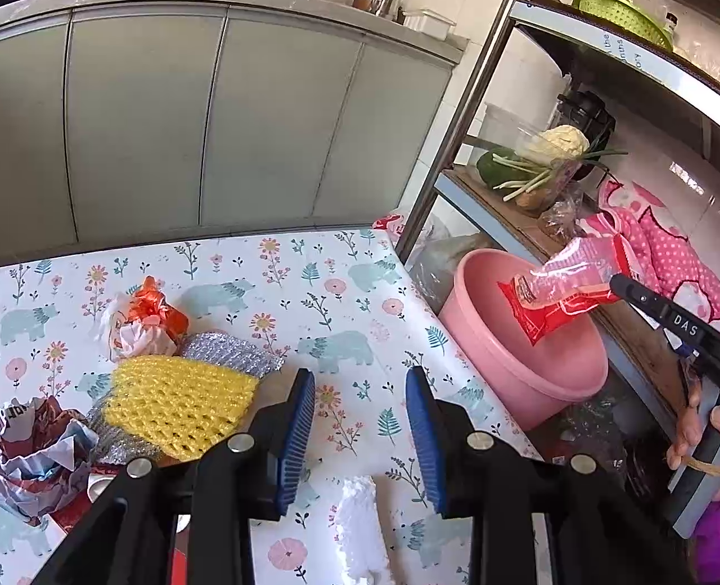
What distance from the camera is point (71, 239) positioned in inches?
29.11

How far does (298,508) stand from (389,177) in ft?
3.930

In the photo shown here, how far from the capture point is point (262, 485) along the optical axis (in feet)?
0.224

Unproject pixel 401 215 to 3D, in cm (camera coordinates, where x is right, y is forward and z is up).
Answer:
(13.2, 108.7, 24.5)

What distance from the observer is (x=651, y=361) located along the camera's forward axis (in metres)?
0.368

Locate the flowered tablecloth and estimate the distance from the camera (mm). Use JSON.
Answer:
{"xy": [275, 275], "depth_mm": 326}

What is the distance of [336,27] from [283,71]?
194 mm

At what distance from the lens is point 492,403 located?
0.913 feet

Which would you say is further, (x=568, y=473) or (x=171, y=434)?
(x=171, y=434)

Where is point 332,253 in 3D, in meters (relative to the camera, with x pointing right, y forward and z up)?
(-0.029, 0.369, 0.041)

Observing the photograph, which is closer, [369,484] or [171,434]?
[171,434]

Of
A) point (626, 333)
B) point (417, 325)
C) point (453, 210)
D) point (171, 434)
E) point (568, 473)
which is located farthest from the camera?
point (453, 210)

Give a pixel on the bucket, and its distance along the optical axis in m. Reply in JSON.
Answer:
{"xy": [484, 325], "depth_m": 0.301}

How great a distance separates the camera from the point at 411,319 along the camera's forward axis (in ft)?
1.110

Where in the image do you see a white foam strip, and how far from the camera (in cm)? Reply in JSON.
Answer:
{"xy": [365, 545], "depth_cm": 16.8}

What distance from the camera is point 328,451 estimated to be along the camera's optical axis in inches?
8.65

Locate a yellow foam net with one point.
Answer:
[180, 404]

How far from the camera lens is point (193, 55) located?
0.617 meters

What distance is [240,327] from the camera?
271 mm

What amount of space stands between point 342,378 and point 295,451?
184mm

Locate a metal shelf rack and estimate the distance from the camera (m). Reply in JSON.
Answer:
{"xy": [478, 78], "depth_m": 0.529}
